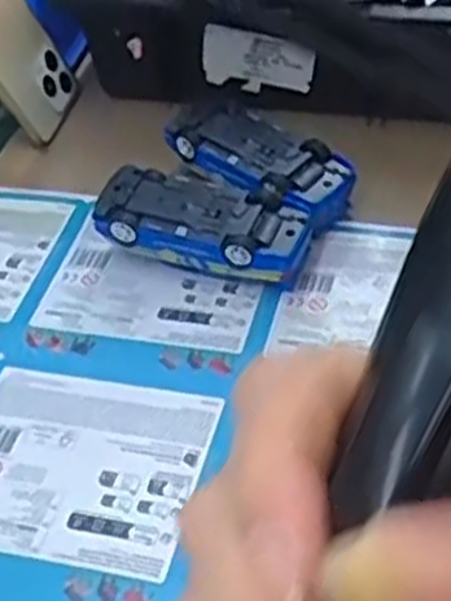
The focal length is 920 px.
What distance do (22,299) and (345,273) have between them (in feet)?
0.66

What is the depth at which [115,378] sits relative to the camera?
1.736 feet

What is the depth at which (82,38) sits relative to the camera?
2.330 feet

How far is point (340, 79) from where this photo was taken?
65.9cm

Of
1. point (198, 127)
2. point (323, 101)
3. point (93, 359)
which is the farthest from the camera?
point (323, 101)

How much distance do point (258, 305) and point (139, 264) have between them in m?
0.09

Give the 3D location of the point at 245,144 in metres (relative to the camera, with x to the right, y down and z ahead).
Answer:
(0.013, -0.102, 0.601)

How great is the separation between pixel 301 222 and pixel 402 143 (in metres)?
0.19

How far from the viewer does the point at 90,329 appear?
22.10 inches

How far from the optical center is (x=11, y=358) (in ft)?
1.80

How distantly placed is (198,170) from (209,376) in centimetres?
16.1

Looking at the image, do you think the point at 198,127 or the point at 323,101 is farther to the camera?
the point at 323,101

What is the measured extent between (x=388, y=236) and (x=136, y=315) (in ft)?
0.54

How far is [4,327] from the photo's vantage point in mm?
569

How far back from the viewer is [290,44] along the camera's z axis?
25.44 inches

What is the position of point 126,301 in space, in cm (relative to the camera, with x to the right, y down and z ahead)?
(-6.1, 0.0, 57.5)

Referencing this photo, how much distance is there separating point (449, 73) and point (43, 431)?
359mm

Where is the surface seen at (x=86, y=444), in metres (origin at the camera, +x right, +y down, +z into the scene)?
(-0.074, 0.077, 0.499)

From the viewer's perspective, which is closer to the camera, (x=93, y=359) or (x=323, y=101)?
(x=93, y=359)

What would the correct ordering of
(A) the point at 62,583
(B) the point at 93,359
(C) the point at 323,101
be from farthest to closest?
1. (C) the point at 323,101
2. (B) the point at 93,359
3. (A) the point at 62,583

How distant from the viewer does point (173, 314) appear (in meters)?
0.56

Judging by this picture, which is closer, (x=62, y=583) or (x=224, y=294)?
(x=62, y=583)

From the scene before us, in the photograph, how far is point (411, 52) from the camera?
61.5 centimetres
